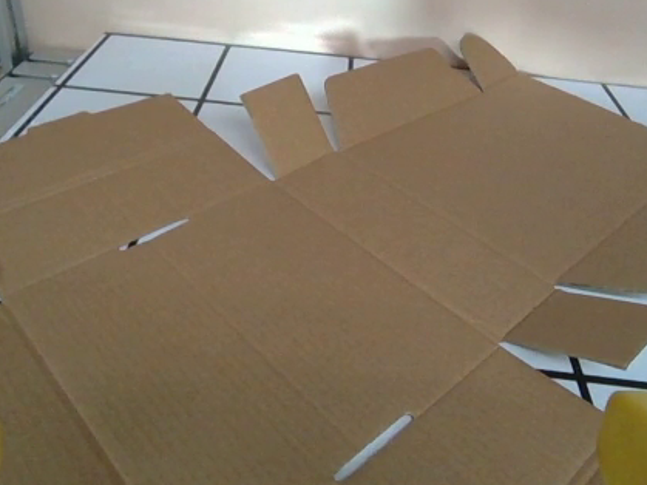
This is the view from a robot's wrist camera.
Where's the creased cardboard at column 189, row 382 relative to the claw, left or right?
left

How far must the jaws travel forward to reach the level of the creased cardboard at column 189, row 382?
0.107 m

